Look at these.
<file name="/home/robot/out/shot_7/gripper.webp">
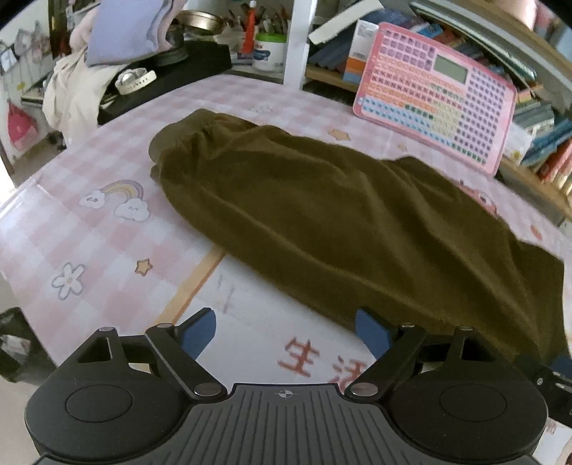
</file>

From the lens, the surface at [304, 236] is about 21 cm away.
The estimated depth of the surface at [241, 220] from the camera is 21 cm.
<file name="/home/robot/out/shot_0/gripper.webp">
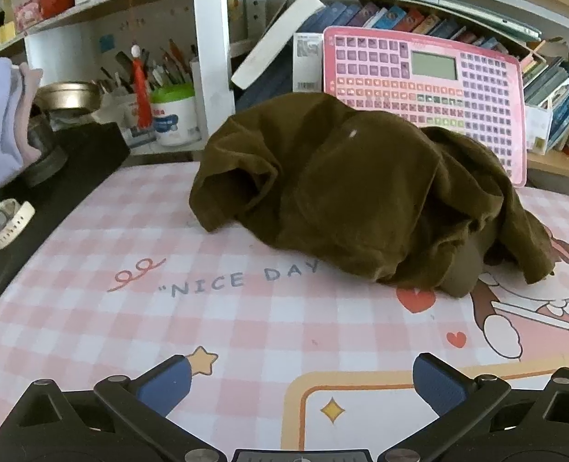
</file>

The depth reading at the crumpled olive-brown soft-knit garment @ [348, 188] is 27 cm.
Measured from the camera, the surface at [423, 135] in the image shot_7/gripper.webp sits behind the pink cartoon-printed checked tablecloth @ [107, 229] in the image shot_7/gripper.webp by 20 cm.
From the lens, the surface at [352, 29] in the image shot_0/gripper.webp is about 41 cm away.
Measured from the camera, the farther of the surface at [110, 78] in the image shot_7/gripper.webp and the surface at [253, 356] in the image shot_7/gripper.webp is the surface at [110, 78] in the image shot_7/gripper.webp.
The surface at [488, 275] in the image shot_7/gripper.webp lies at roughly 22 cm from the camera.
